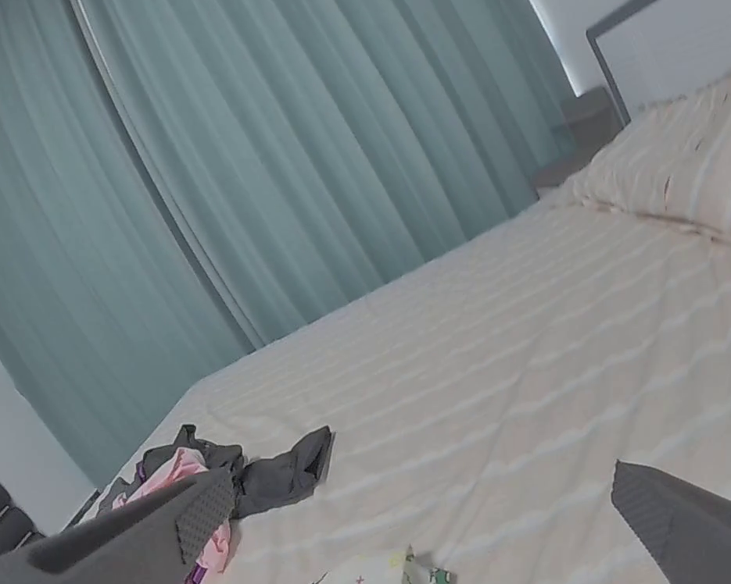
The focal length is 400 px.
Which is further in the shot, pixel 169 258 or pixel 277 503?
pixel 169 258

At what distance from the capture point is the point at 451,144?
1.546 metres

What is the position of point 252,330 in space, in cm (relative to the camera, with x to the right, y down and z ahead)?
(-50.2, 17.3, 178.7)

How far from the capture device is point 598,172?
91.0 centimetres

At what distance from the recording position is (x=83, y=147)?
1614 mm

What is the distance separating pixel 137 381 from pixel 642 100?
2460mm

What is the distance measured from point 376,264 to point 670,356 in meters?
1.363

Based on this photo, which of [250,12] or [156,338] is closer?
[250,12]

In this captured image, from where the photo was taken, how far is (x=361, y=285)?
1.721 meters

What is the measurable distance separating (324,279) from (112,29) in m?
1.489

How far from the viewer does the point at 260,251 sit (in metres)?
1.708

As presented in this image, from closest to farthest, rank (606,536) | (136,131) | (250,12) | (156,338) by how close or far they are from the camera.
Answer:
1. (606,536)
2. (250,12)
3. (136,131)
4. (156,338)

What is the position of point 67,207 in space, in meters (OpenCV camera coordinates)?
(-1.441, -0.389, 1.704)

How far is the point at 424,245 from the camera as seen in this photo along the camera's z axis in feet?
5.440

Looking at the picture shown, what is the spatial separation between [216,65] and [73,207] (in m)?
0.957

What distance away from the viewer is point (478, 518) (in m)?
0.356

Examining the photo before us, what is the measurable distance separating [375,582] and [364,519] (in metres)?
0.137

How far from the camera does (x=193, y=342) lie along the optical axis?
1.844 meters

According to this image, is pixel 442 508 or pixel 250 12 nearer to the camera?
pixel 442 508

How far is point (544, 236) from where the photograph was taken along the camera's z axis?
3.130 ft

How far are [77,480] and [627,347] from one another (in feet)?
9.270

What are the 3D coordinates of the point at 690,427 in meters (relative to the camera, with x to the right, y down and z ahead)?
(0.290, 0.127, 0.287)

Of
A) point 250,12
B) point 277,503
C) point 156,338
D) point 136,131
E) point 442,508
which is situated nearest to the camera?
point 442,508
